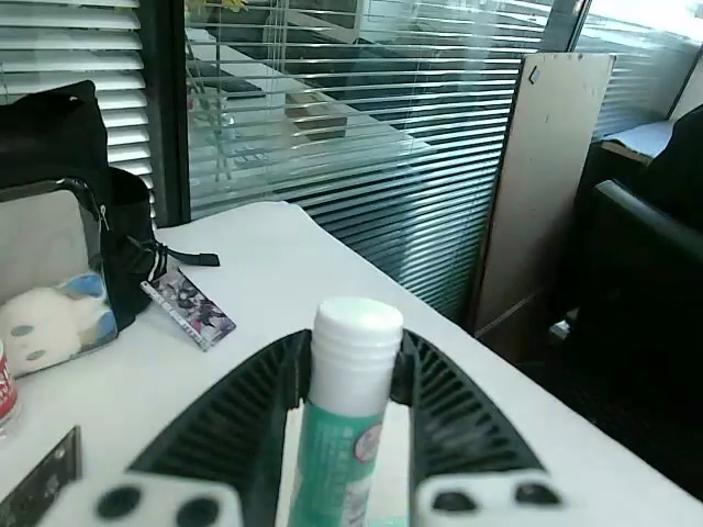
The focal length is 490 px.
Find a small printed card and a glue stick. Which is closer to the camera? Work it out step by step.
Small printed card: at (196, 313), depth ≈ 53.3 cm
Glue stick: at (357, 332), depth ≈ 12.0 cm
Depths: 12.0 < 53.3
Closer to the camera: glue stick
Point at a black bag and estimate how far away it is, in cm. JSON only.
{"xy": [52, 131], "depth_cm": 41.4}
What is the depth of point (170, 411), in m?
0.449
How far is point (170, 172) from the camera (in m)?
0.678
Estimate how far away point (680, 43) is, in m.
1.456
